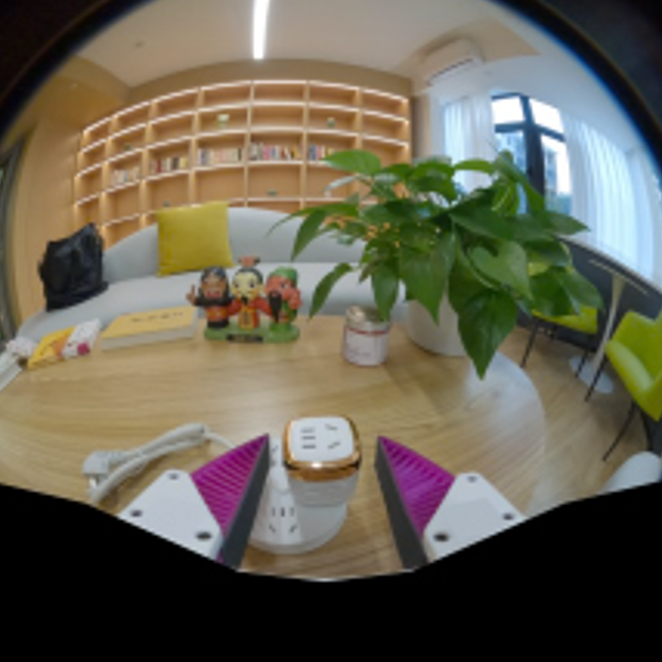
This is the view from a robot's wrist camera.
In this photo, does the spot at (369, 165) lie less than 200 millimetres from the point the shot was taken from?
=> No
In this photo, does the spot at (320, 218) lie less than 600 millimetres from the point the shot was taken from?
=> Yes
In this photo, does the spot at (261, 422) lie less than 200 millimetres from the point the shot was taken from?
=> No
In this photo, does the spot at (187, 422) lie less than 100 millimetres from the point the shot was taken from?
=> No
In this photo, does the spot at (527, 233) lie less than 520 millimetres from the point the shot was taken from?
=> Yes
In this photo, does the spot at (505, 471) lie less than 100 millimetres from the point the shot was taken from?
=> No
